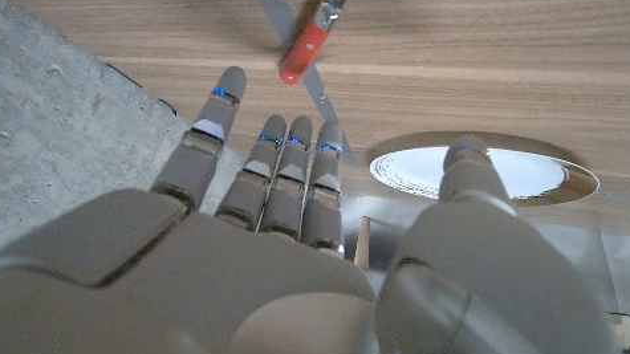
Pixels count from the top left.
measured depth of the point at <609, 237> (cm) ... 57
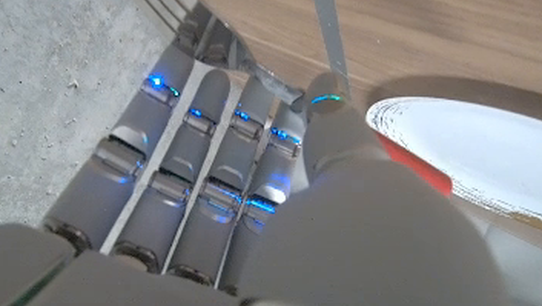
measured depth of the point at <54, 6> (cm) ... 33
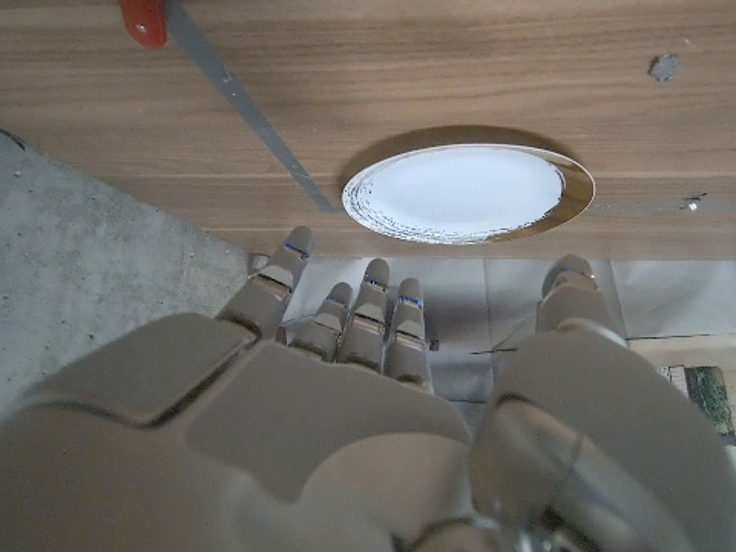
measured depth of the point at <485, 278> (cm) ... 67
